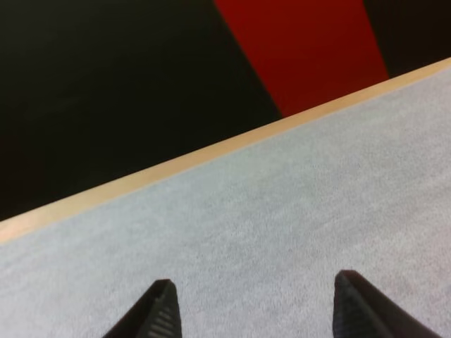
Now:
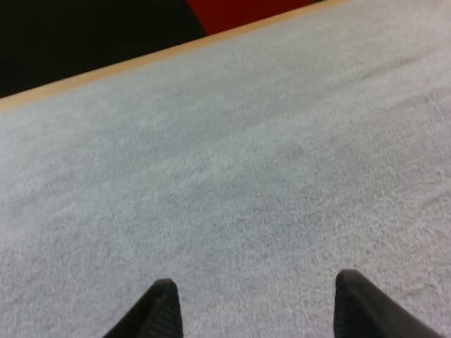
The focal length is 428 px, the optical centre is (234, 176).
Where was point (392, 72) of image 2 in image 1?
out of view
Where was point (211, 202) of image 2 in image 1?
out of view
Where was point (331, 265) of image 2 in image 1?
out of view
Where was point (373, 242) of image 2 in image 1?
out of view
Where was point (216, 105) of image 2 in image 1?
[303, 214]
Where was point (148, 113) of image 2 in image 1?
[232, 222]
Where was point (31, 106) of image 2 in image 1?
[112, 206]
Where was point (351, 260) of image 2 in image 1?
out of view
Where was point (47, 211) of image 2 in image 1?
out of view
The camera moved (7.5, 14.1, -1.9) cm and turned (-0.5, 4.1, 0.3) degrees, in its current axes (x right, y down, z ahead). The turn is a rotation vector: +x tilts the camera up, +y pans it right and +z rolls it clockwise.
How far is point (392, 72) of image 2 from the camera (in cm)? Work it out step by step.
Match in image 1: out of view, so can't triangulate
Estimated depth ~ 59.4 cm
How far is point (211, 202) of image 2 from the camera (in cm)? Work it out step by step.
Match in image 1: out of view, so can't triangulate
Estimated depth ~ 44.9 cm
